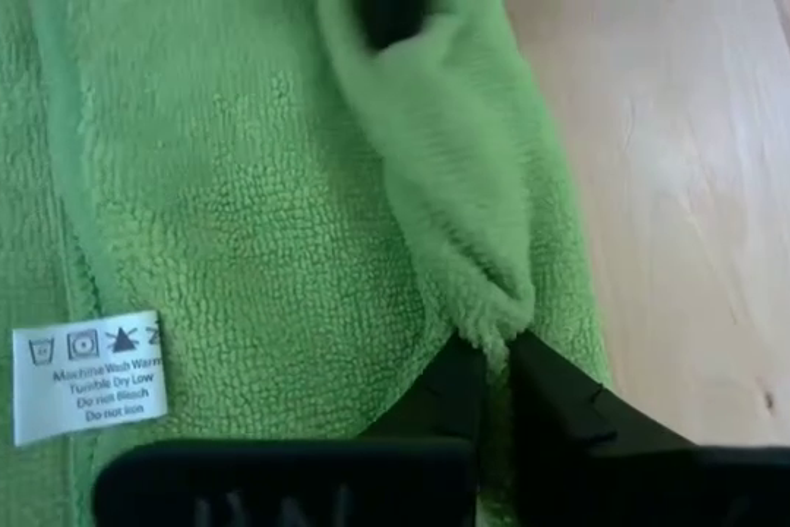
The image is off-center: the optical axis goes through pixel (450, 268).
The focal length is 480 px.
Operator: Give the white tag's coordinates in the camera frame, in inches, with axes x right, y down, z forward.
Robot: -3.2, 0.9, 4.2
